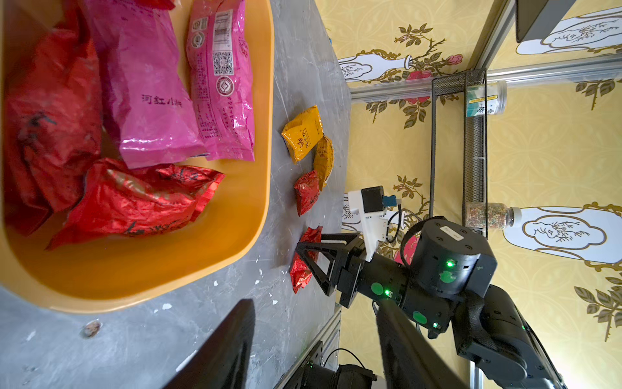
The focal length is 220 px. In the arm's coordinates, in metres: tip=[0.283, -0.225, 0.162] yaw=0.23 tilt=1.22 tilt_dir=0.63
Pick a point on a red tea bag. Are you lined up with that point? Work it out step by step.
Red tea bag: at (143, 201)
Where the gripper would land, going straight down: (161, 271)
Error right in the picture ≈ 0.000 m
Error up in the picture ≈ 0.039 m
Picture right, in the arm's axes = (cos(yaw), sin(yaw)) = (cos(0.23), sin(0.23)) = (0.974, 0.228)
Picture up, in the arm's axes = (-sin(yaw), cos(yaw)) = (-0.228, 0.974)
Move = error right × picture right + error up × picture up = 0.000 × (0.974, 0.228) + 0.039 × (-0.228, 0.974) = (-0.009, 0.038) m
Goal = tip + move = (0.283, -0.225) + (-0.009, 0.038) = (0.274, -0.187) m
Length of the move = √((-0.009)² + 0.038²) = 0.039 m
Lined up (within 0.02 m)? 0.039 ≥ 0.02, so no
